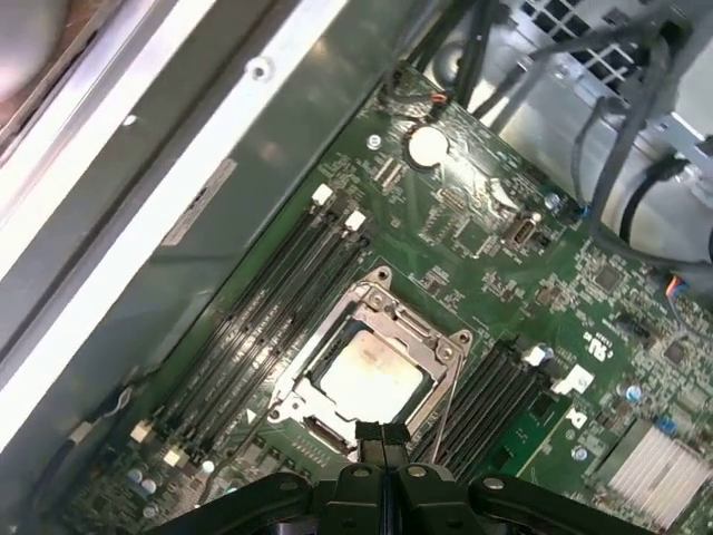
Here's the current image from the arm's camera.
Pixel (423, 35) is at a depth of 244 mm.
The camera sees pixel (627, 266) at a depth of 244 mm.
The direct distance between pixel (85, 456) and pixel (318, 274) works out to 144 mm.
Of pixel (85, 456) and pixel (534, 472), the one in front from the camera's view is pixel (85, 456).
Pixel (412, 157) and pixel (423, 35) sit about 74 mm from each other.
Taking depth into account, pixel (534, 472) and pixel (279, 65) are 250 mm apart.
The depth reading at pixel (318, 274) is 232 mm.
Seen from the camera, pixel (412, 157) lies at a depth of 229 mm.
